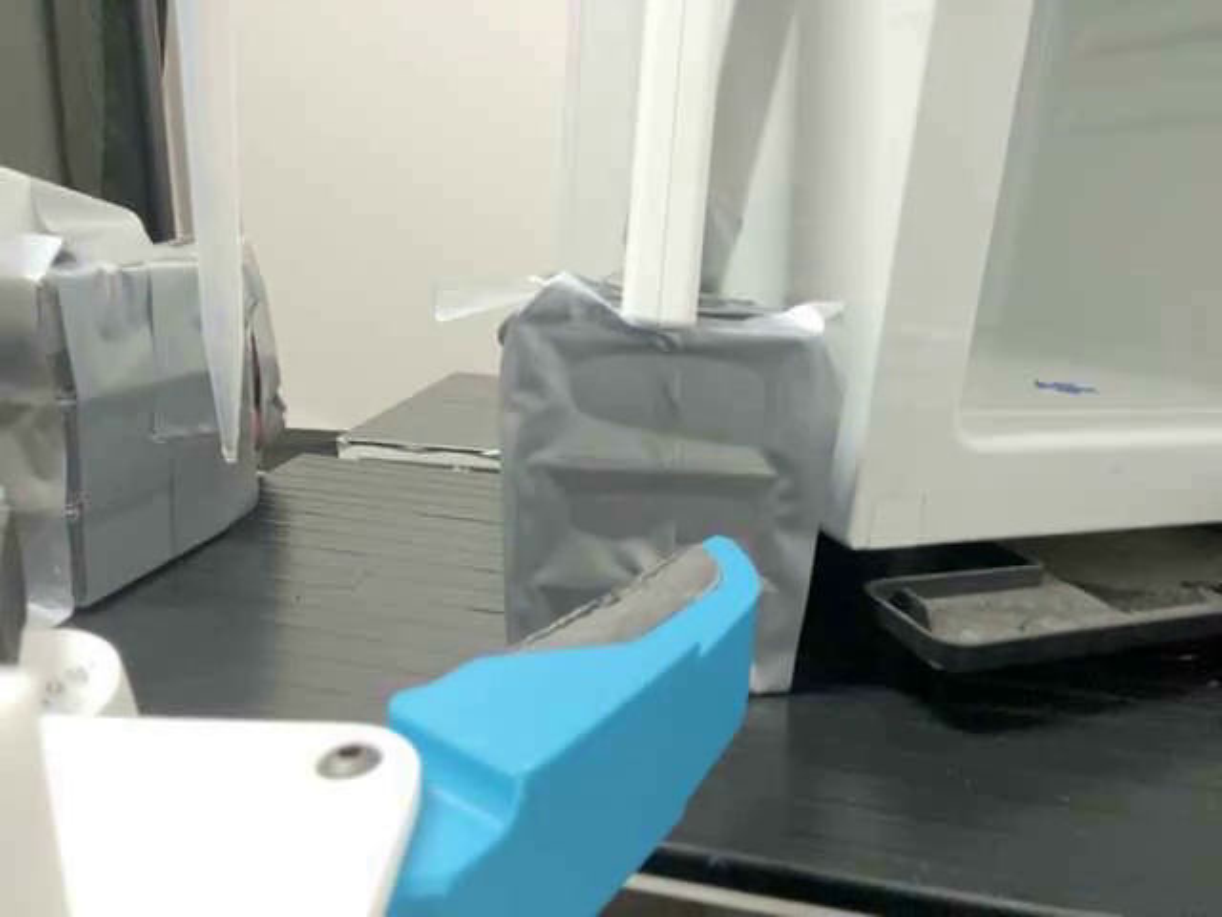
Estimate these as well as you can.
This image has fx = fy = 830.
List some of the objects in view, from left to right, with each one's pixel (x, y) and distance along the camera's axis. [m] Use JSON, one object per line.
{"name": "gray tape-wrapped block", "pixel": [111, 465], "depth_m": 0.288}
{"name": "gray tape-wrapped block", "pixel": [625, 447], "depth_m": 0.233}
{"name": "black plastic tray", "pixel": [904, 608], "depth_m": 0.253}

